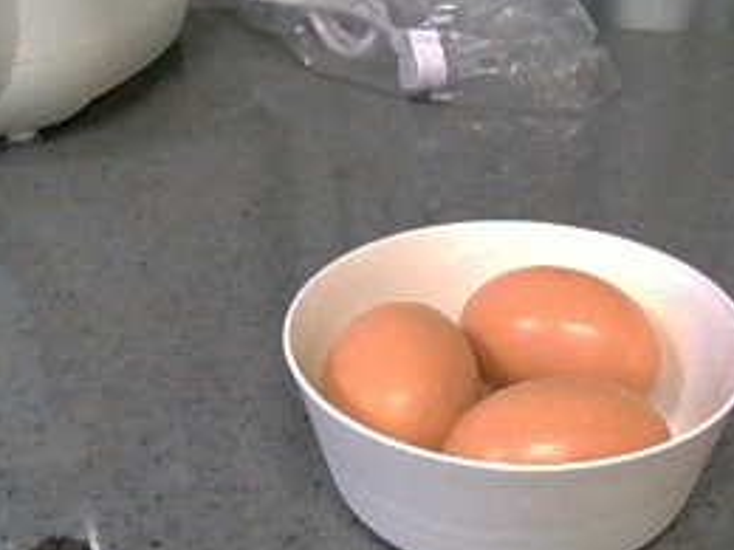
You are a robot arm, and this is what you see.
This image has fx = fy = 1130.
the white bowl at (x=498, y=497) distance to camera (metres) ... 0.239
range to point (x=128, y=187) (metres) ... 0.477
